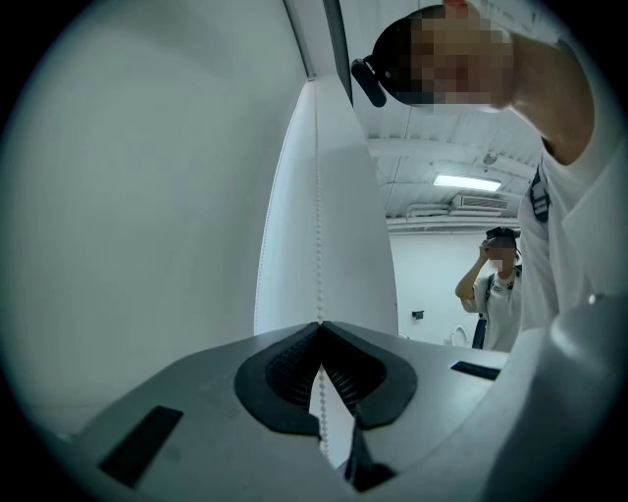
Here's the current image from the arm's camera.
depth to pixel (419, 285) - 2.173 m.
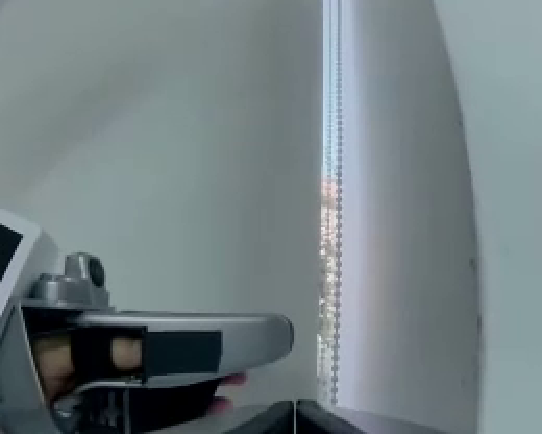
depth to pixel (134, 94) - 0.337 m.
